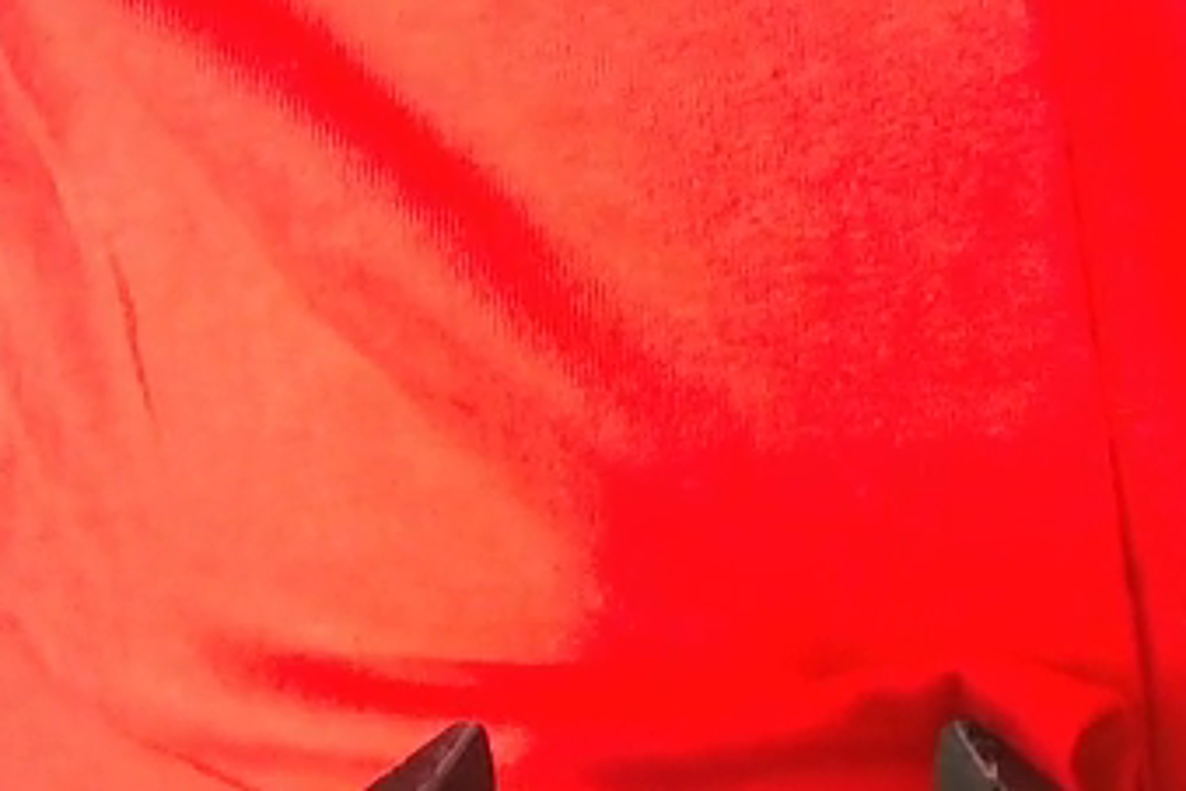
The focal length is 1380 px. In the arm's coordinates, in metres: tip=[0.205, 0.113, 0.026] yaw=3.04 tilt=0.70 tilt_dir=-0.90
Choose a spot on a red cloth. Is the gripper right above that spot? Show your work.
Red cloth: at (704, 260)
Going straight down, the gripper lands at: (757, 715)
Error right in the image ≈ -0.010 m
Error up in the image ≈ 0.049 m
Image right, in the arm's axes = (cos(yaw), sin(yaw)) = (cos(3.04), sin(3.04)) = (-0.995, 0.101)
Image up, in the arm's axes = (-sin(yaw), cos(yaw)) = (-0.101, -0.995)
Move = error right * image right + error up * image up = -0.010 * (-0.995, 0.101) + 0.049 * (-0.101, -0.995) = (0.005, -0.050) m
Target = tip + move = (0.205, 0.113) + (0.005, -0.050) = (0.210, 0.063) m
Length of the move = sqrt(0.005^2 + (-0.050)^2) = 0.050 m
Lined up (within 0.02 m)? 0.050 >= 0.02, so no
